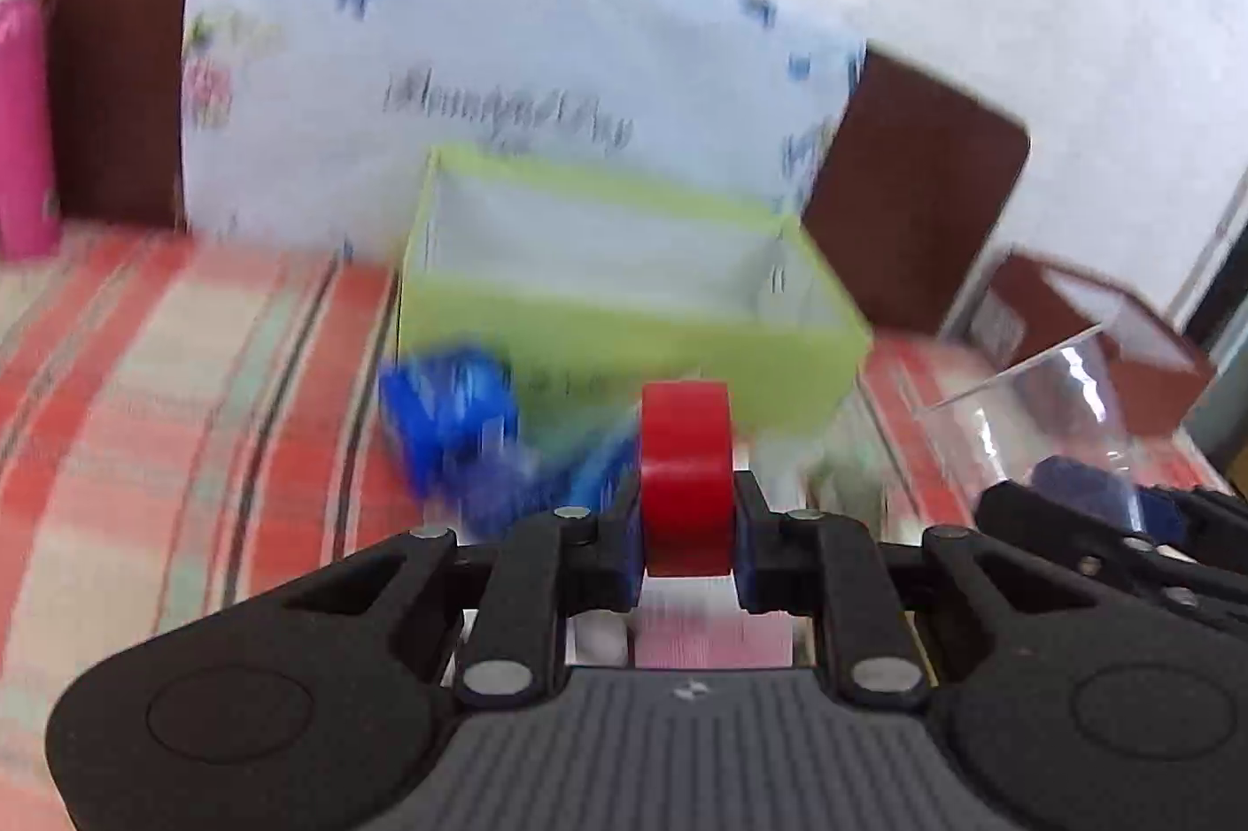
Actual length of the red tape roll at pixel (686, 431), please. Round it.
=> approximately 4 cm
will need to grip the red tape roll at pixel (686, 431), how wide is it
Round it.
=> approximately 2 cm
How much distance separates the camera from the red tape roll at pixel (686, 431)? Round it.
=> approximately 13 cm
